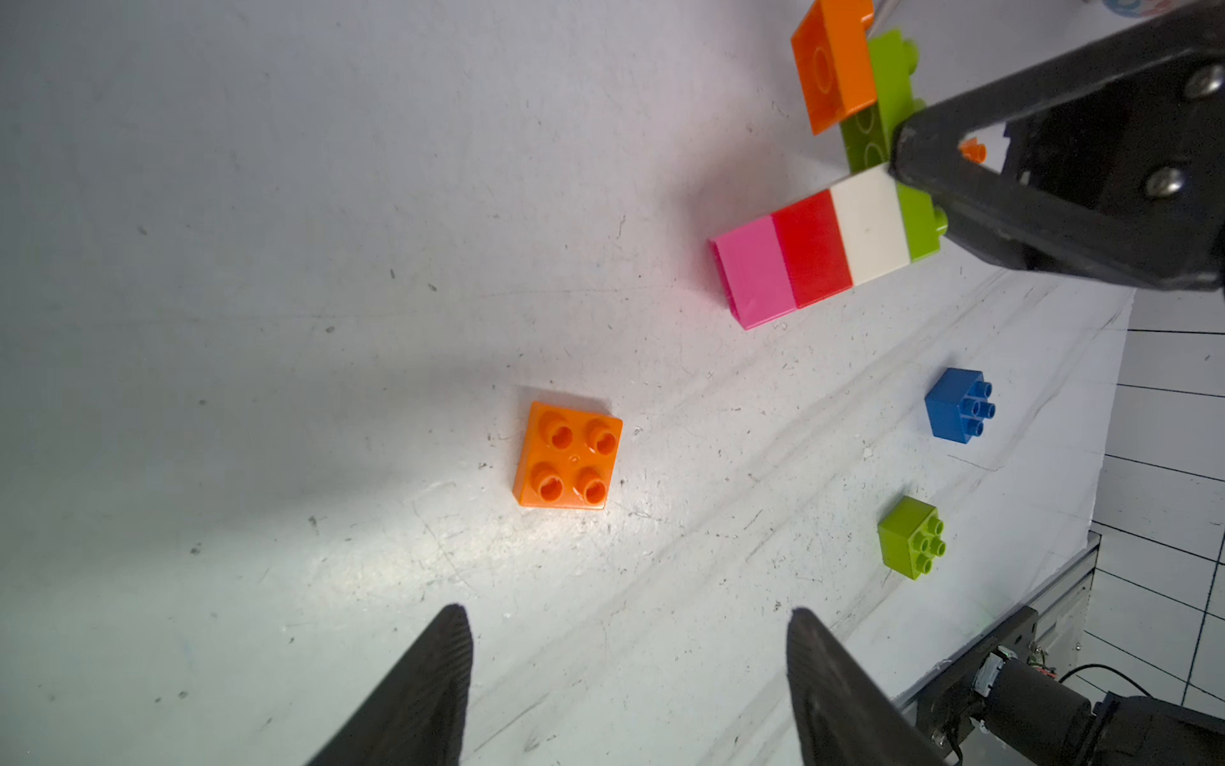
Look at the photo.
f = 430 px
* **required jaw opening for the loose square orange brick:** 3.3cm
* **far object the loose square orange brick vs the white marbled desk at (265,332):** the loose square orange brick
